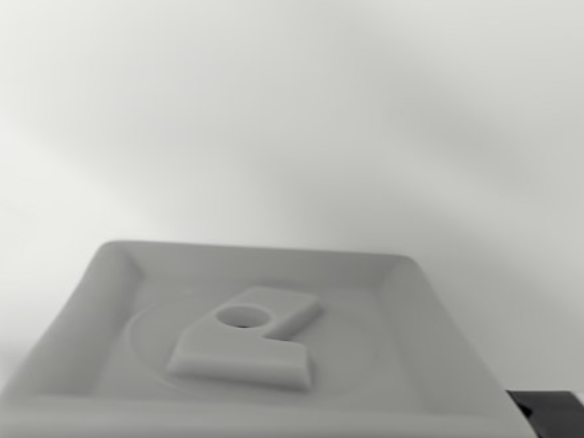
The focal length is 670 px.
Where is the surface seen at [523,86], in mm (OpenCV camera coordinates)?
(36, -21, 109)

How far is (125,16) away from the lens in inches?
4.06

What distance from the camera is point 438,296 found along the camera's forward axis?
0.118 meters

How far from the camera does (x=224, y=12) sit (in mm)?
104

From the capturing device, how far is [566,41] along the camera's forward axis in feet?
0.353

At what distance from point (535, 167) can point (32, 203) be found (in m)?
0.083

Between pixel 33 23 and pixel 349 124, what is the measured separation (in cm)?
5.2

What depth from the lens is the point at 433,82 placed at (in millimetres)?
108

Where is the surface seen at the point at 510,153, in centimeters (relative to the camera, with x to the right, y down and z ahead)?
(3.5, -1.1, 11.2)

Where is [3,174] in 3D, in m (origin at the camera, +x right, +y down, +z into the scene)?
(-0.047, -0.007, 0.109)

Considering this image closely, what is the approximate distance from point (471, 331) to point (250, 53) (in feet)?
0.200

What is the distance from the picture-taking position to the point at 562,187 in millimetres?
114

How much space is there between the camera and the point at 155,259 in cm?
11.2

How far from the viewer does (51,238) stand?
4.40 inches

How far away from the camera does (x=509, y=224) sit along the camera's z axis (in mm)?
115

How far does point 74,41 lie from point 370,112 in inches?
1.88

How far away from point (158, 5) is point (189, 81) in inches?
0.48

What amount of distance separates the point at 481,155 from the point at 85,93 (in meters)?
0.064
